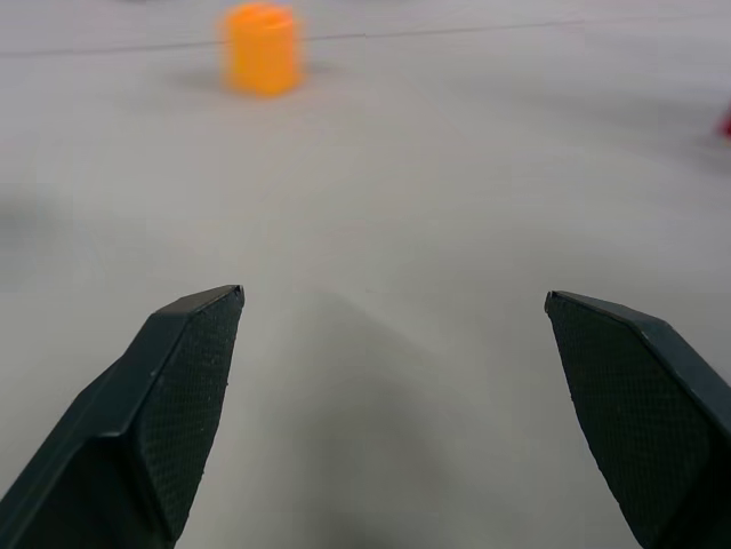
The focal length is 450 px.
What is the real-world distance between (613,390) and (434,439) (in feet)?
0.16

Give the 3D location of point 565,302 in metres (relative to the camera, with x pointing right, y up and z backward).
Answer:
(0.042, -0.006, -0.094)

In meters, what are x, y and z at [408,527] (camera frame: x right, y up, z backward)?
(0.009, -0.053, -0.093)

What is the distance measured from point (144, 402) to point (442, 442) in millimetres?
74

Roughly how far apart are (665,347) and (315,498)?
7.3 cm

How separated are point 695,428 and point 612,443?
0.02m

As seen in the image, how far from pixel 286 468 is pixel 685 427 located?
0.08m

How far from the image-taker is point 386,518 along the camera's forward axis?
0.10 metres

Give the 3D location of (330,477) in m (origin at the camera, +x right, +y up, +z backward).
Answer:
(-0.008, -0.045, -0.101)

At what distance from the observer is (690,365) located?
65 millimetres

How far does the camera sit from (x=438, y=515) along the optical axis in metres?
0.10

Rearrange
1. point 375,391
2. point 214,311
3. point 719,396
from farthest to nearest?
point 375,391 > point 214,311 > point 719,396

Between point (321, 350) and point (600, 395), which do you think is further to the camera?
point (321, 350)

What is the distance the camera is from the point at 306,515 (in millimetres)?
93

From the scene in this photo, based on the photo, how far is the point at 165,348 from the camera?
6.6cm

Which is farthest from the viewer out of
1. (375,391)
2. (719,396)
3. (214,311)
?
(375,391)

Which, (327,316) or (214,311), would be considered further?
(327,316)

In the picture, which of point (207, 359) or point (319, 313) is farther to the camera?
point (319, 313)

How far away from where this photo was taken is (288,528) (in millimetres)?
89

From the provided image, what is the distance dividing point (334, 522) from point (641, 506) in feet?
0.19

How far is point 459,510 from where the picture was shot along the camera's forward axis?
3.71 inches

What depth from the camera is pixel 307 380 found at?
119 millimetres

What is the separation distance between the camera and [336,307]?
0.14 m
